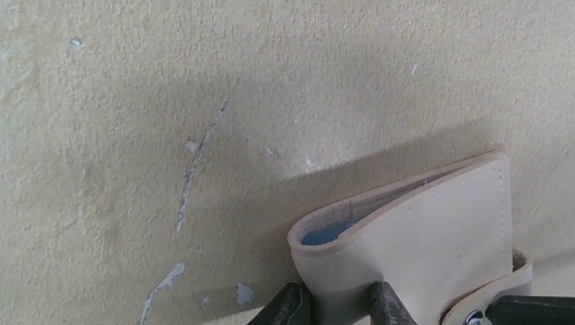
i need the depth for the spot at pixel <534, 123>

Approximately 0.160 metres

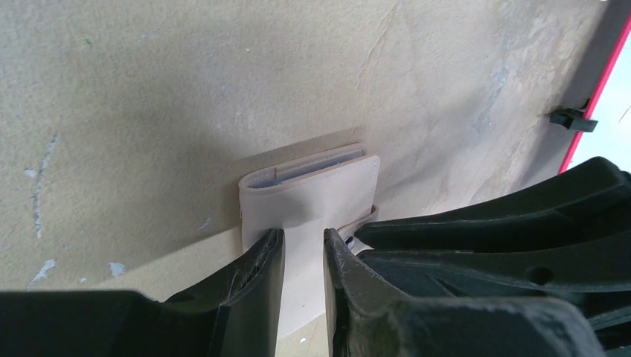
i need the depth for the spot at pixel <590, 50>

Approximately 0.354 metres

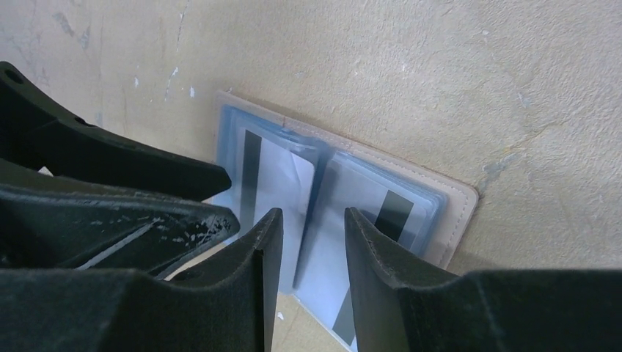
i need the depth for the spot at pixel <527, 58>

Approximately 0.110 metres

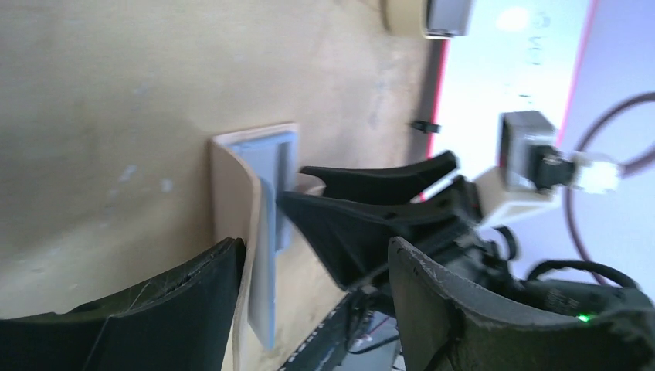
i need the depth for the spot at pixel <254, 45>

Approximately 0.195 metres

